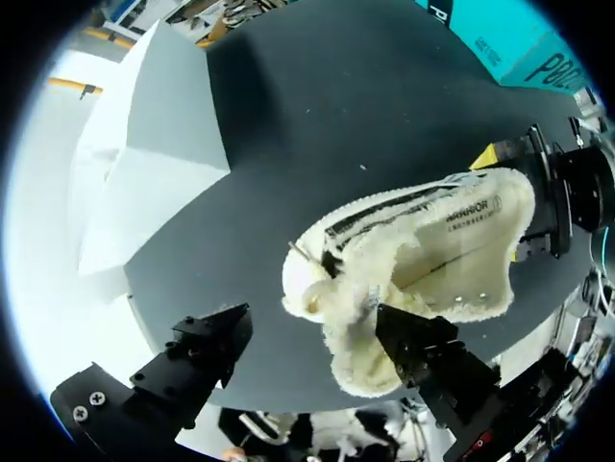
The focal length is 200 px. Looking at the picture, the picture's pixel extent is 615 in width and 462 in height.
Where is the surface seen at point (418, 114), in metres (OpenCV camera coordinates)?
(0.112, -0.129, 0.165)

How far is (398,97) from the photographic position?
16.7 centimetres

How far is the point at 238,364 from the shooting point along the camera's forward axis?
244 millimetres

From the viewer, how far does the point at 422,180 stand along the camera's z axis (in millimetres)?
174

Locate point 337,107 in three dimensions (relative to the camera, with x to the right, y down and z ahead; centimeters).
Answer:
(2.6, -13.6, 18.2)

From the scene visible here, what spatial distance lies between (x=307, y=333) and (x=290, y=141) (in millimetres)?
212

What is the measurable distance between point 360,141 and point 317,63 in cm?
12.3

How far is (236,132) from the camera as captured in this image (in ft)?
0.68

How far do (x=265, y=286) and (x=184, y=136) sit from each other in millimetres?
183

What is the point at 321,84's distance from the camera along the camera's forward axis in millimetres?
182

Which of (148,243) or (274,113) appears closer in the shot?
(274,113)

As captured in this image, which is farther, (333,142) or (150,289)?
(150,289)

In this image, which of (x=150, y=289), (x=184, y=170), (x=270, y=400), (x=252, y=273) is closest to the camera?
(x=184, y=170)

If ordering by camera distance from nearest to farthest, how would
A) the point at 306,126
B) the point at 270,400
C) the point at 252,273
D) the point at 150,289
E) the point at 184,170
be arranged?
the point at 184,170 → the point at 306,126 → the point at 252,273 → the point at 270,400 → the point at 150,289

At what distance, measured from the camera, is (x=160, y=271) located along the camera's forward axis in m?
0.26

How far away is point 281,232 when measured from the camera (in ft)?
0.68

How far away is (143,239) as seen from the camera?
253 mm

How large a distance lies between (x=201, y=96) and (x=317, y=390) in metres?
0.42

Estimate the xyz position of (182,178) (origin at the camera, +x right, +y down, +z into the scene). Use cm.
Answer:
(-14.1, -6.2, 17.9)

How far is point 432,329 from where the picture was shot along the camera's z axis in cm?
6.5

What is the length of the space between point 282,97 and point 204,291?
0.26m

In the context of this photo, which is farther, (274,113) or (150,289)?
(150,289)

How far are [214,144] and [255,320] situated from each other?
0.22 m
